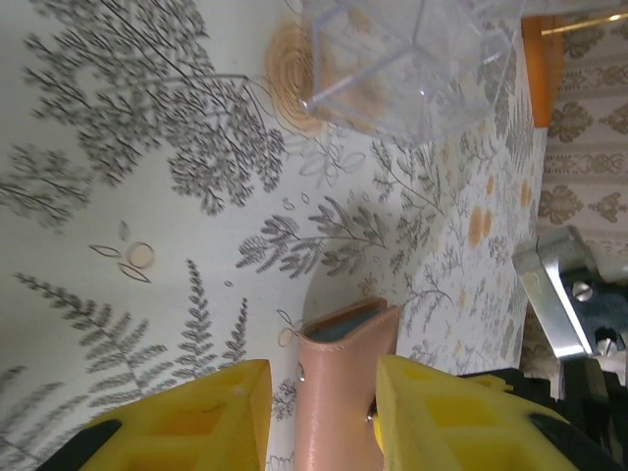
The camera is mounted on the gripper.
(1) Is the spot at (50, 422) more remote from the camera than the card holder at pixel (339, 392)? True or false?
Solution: False.
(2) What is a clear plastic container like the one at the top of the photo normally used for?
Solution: Holding or storing small things
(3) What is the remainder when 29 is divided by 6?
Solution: The remainder is 5
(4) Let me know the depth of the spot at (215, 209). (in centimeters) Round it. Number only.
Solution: 12
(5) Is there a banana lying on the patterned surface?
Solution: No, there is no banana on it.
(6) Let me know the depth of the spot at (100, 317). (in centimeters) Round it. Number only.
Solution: 10
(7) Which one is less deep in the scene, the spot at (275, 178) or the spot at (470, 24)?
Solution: spot at (275, 178)
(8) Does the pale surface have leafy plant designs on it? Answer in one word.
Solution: Yes
